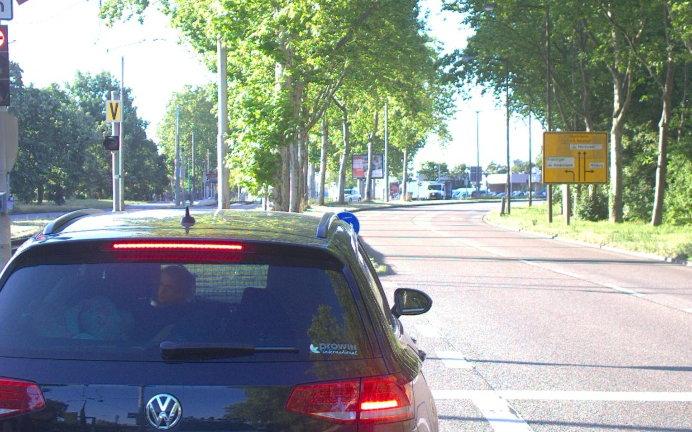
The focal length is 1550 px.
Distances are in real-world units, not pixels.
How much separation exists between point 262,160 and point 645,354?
1020 inches

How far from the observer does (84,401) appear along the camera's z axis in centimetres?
474

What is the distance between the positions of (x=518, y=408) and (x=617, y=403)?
2.69 feet

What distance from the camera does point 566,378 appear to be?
1298cm

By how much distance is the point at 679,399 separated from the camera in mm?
11784

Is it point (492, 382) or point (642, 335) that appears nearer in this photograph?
point (492, 382)

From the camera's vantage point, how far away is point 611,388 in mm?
12475

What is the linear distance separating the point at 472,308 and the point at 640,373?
763 cm

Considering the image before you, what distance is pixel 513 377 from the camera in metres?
13.0

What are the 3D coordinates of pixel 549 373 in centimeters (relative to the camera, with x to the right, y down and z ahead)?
(176, 135, 1344)

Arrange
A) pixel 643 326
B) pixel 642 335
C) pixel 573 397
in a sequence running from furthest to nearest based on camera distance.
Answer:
pixel 643 326
pixel 642 335
pixel 573 397

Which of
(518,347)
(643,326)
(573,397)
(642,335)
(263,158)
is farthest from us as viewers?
(263,158)

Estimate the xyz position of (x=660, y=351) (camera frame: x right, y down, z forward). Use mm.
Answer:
(3151, 1346, 15591)

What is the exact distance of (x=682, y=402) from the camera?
38.3 ft

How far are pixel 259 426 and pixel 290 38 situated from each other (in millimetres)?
36958

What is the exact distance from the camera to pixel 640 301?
76.1 ft

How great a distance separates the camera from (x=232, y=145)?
42764 millimetres

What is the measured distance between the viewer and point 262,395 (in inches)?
187

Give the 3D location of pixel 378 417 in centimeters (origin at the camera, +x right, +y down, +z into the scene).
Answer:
(10, 63, 489)

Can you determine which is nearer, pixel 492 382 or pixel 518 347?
pixel 492 382

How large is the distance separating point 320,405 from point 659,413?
676 centimetres

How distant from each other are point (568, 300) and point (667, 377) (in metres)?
9.69

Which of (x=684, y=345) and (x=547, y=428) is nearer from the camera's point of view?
(x=547, y=428)
